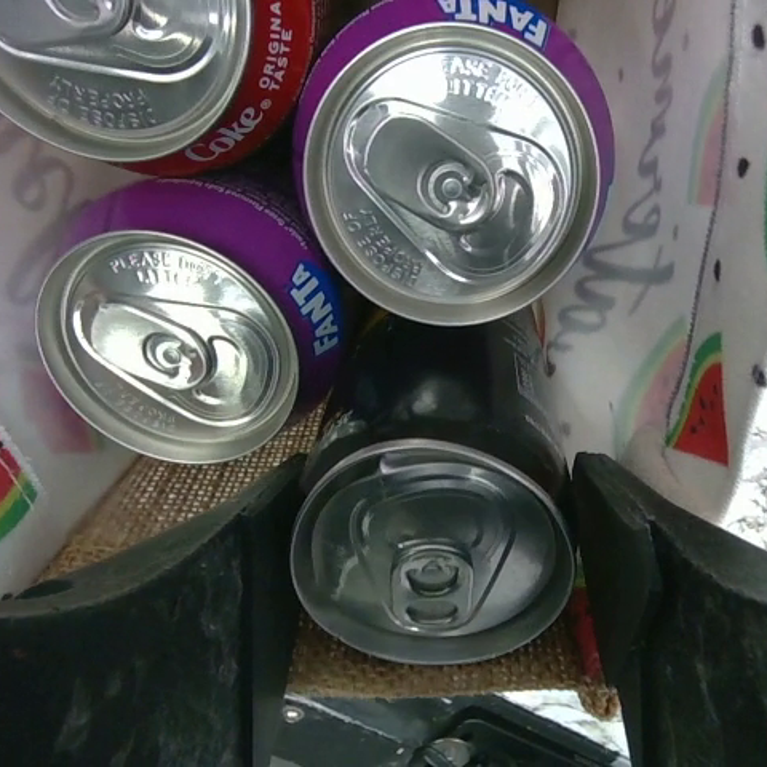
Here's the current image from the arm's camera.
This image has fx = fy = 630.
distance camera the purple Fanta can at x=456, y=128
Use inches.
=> 4.3 inches
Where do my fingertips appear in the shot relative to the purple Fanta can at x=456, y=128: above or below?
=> below
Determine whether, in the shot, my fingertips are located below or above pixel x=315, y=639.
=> above
